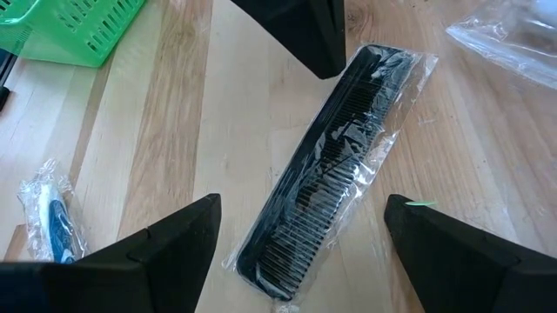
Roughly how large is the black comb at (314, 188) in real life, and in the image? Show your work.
Actual span ≈ 12.9 cm
Opposite edges: (258, 287), (395, 49)
Apparent span = √((395 − 258)² + (287 − 49)²) = 275 px
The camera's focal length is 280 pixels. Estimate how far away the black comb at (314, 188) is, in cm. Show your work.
Depth = focal length × actual span ÷ apparent span = 280 × 12.9 ÷ 275 = 13.1 cm
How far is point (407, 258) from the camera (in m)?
0.09
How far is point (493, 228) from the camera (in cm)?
9.8
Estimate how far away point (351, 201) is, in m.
0.12
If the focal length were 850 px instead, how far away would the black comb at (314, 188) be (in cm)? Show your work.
Depth = focal length × actual span ÷ apparent span = 850 × 12.9 ÷ 275 = 39.9 cm
